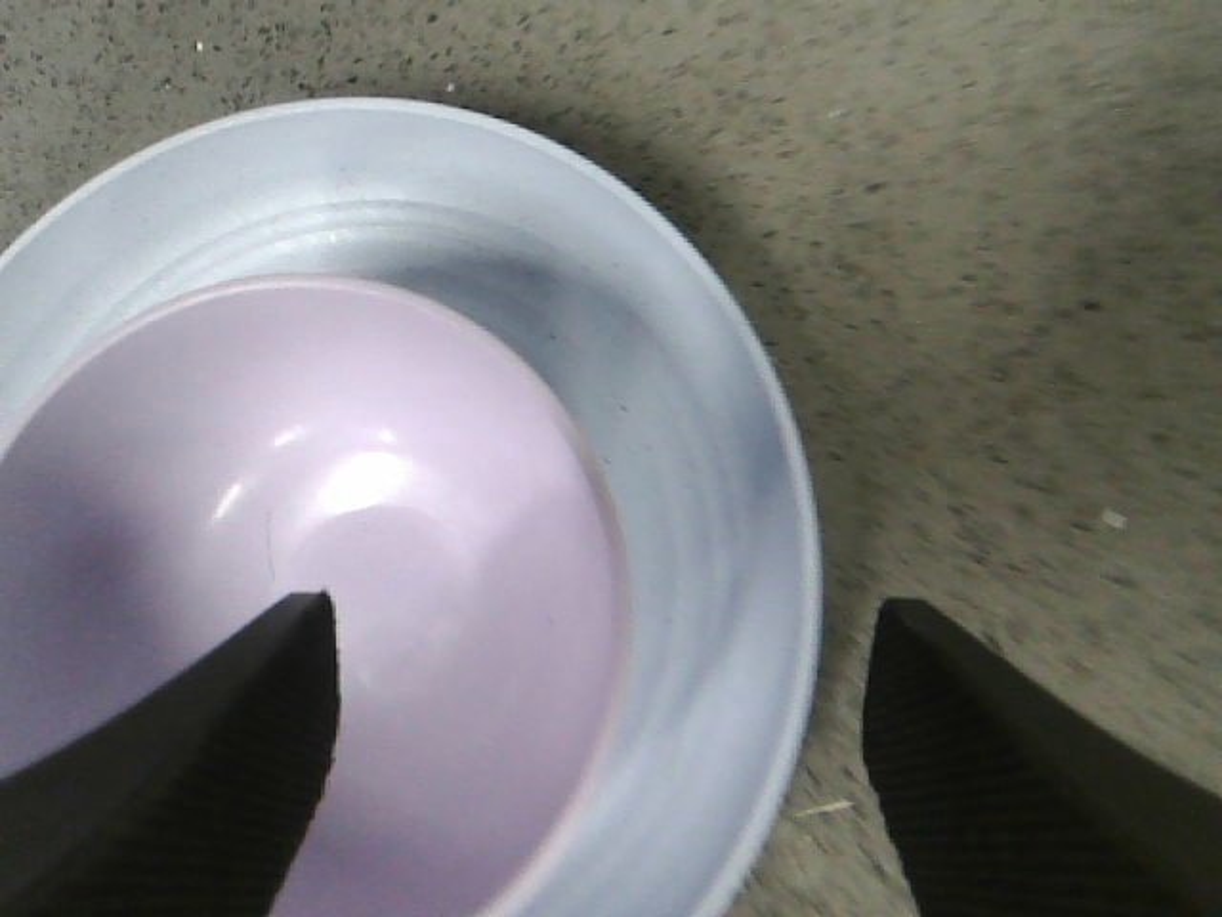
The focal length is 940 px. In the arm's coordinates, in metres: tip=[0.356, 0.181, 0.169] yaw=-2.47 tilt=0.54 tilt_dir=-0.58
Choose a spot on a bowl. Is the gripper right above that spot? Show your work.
Bowl: pixel (382, 574)
Going straight down, the gripper lands at: (678, 620)
Error right in the image ≈ -0.067 m
Error up in the image ≈ 0.009 m
Image right, in the arm's axes = (cos(yaw), sin(yaw)) = (cos(-2.47), sin(-2.47)) = (-0.783, -0.622)
Image up, in the arm's axes = (-sin(yaw), cos(yaw)) = (0.622, -0.783)
Move = error right × image right + error up × image up = -0.067 × (-0.783, -0.622) + 0.009 × (0.622, -0.783) = (0.058, 0.035) m
Goal = tip + move = (0.356, 0.181) + (0.058, 0.035) = (0.414, 0.216) m
Length of the move = √(0.058² + 0.035²) = 0.068 m
Lined up (within 0.02 m)? 0.068 ≥ 0.02, so no
